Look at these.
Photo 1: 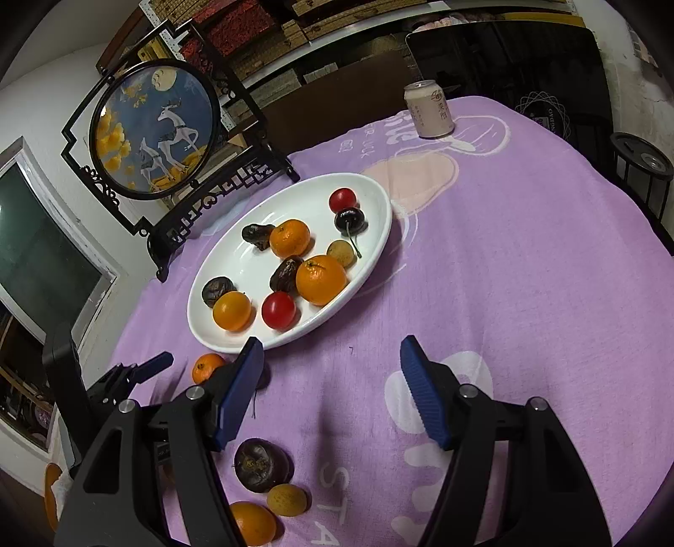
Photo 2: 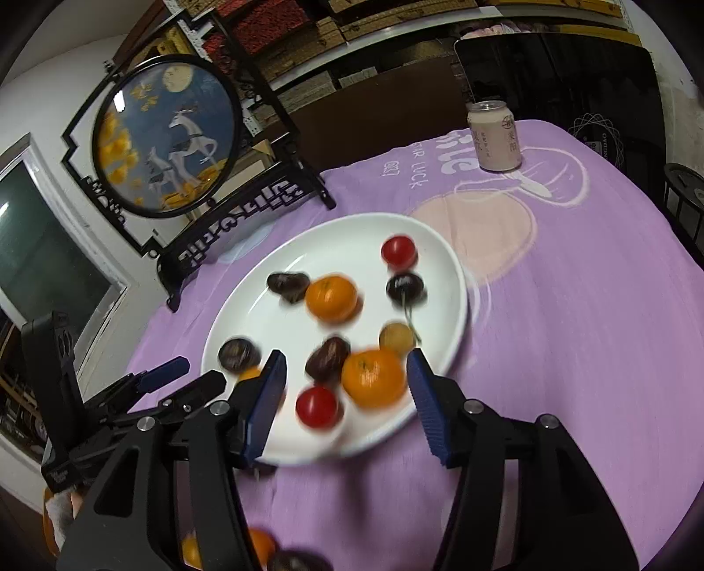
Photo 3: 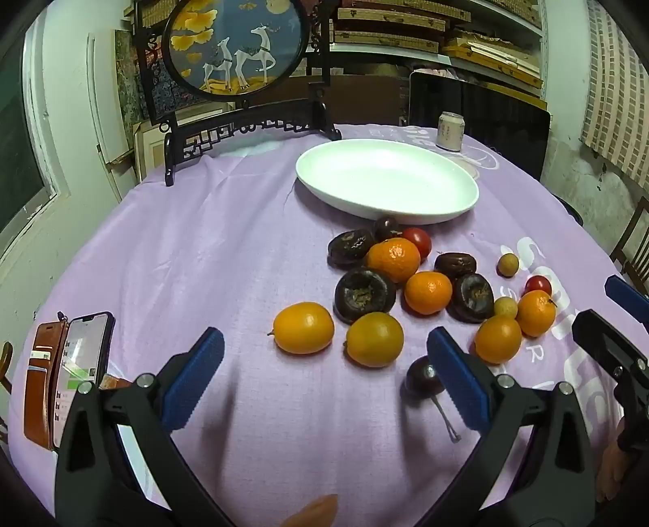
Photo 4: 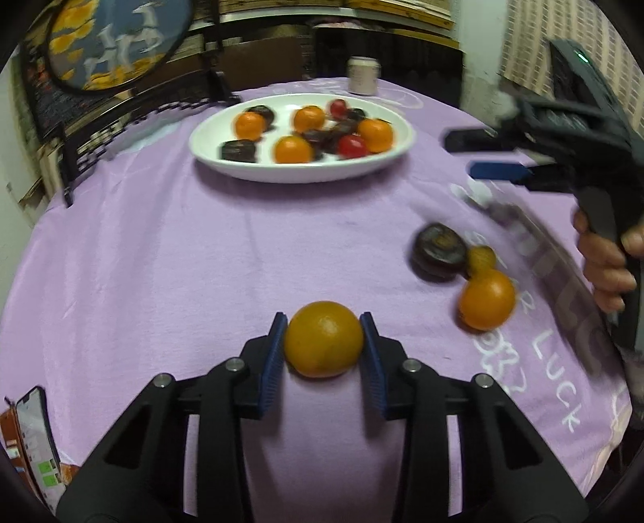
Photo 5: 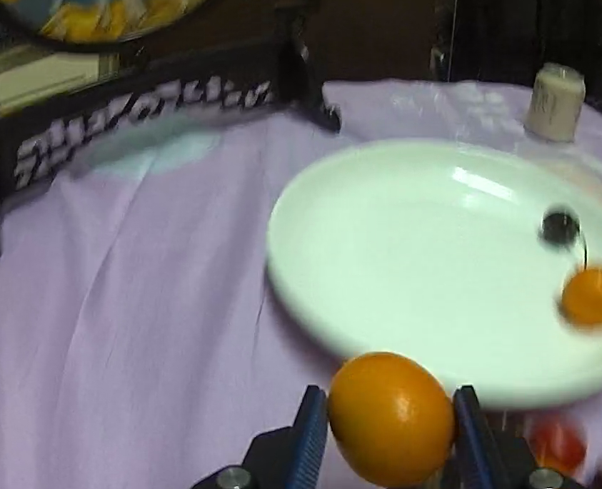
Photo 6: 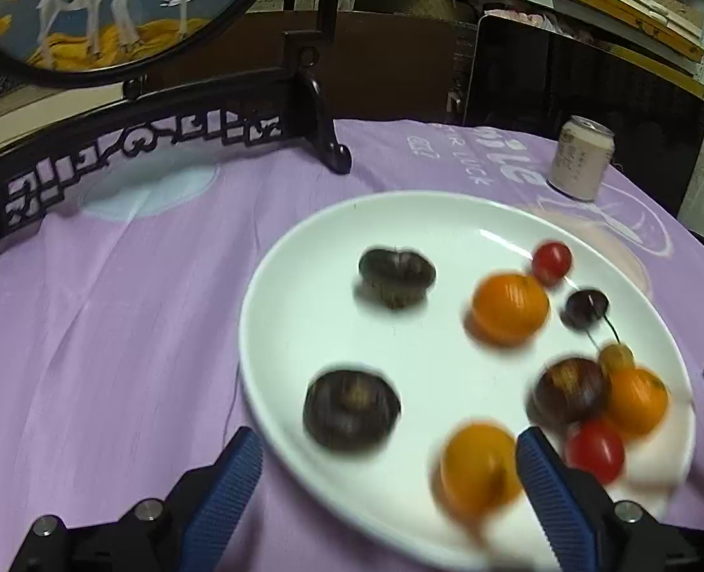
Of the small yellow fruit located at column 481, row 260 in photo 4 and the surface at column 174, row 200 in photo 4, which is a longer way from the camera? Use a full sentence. The more distant is the surface at column 174, row 200 in photo 4.
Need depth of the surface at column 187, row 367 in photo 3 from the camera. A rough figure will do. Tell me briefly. Roughly 7 centimeters.
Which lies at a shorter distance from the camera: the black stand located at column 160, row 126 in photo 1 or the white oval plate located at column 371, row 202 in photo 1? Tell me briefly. The white oval plate is the nearer one.
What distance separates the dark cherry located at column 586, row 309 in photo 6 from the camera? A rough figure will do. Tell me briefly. About 22 centimeters.
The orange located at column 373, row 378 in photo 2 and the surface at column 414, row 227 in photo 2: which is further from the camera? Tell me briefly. Looks like the surface at column 414, row 227 in photo 2.
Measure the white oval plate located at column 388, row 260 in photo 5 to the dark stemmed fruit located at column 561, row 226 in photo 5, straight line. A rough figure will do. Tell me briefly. About 13 centimeters, straight-line.
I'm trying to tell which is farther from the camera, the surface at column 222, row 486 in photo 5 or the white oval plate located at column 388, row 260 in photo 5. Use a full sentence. The white oval plate located at column 388, row 260 in photo 5 sits farther back.
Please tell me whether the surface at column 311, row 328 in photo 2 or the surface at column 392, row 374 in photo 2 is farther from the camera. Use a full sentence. The surface at column 311, row 328 in photo 2 lies farther out.
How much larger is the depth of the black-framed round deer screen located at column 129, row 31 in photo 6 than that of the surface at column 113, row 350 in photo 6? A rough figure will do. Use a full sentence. The black-framed round deer screen located at column 129, row 31 in photo 6 is 4 centimeters farther back.
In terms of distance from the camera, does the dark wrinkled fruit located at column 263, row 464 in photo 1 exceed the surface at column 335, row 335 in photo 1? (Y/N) N
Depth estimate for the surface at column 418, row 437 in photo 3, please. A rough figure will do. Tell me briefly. Maybe 11 centimeters.
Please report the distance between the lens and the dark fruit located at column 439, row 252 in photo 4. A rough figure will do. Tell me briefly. Looks like 14 centimeters.
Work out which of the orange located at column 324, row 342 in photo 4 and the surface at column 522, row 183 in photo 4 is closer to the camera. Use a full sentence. Pretty sure it's the orange located at column 324, row 342 in photo 4.
